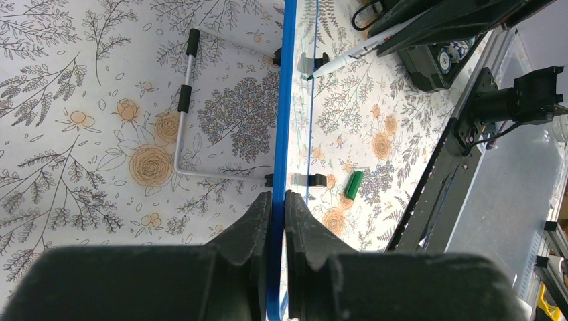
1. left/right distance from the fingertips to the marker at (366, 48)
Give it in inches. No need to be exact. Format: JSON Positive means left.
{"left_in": -3}
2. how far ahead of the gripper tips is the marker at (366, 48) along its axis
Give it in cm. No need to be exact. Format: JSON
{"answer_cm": 14}
